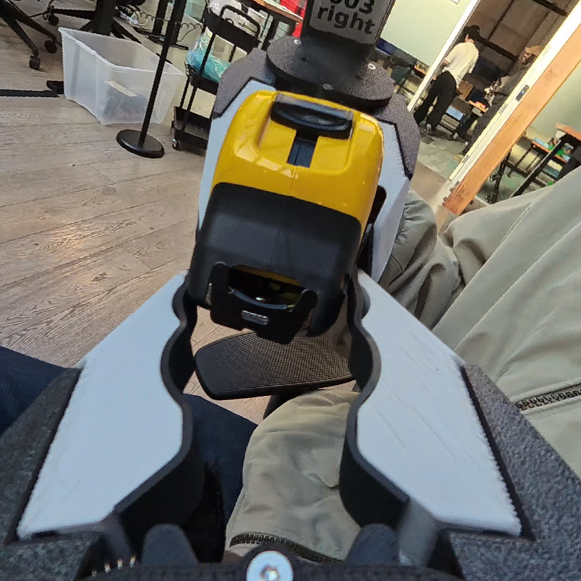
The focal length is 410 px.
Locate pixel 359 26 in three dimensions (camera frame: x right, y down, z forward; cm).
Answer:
(3.8, -14.5, 23.6)

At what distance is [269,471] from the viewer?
31.2cm

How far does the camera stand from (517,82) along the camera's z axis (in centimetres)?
451.1

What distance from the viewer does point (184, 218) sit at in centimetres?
183.8

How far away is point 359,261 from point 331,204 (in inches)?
2.42

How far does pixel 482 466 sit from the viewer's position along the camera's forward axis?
0.069 meters

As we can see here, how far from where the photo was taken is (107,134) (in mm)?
2119

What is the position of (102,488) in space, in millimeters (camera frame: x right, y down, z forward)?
(-30, 32, 63)

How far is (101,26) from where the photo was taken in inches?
88.60

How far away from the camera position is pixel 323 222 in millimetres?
113

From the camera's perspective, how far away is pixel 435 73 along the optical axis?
16.087 feet

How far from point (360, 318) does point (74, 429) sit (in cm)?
7.6

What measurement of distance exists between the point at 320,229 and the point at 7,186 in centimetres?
174.7

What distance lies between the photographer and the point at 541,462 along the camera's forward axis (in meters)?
0.071

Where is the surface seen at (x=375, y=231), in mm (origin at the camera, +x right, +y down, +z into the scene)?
(36, -24, 176)
